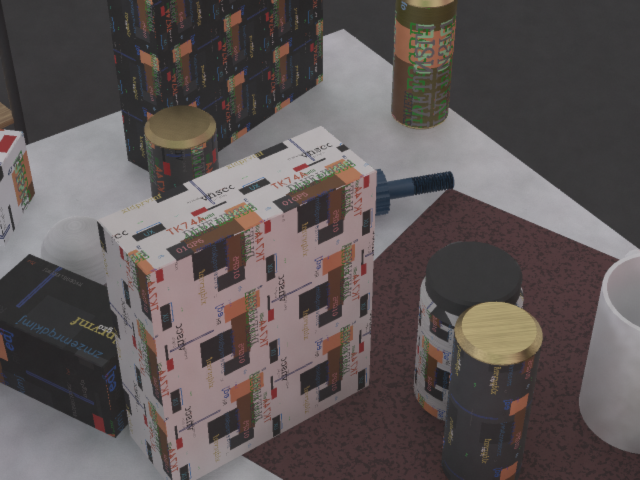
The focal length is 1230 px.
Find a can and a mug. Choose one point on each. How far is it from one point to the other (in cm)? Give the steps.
Can: at (490, 392), depth: about 73.9 cm
Mug: at (615, 359), depth: about 79.8 cm
Difference across the image: about 9.1 cm
Depth difference = 79.8 - 73.9 = 5.9 cm
Distance = sqrt(difference across the image^2 + depth difference^2) = sqrt(9.1^2 + 5.9^2) = 10.8 cm
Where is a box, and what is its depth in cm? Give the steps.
Location: (61, 343)
Opposite edges: (42, 259), (66, 414)
Apparent span = sqrt((66 - 42)^2 + (414 - 259)^2) = 157 px
Actual span: about 11.2 cm
Depth = focal length * actual span / apparent span = 1230 * 11.2 / 157 = 87.7 cm
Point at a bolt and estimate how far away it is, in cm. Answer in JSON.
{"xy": [408, 188], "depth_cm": 101.9}
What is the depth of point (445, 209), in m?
1.034
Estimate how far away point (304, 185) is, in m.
0.744
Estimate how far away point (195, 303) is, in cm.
72.2
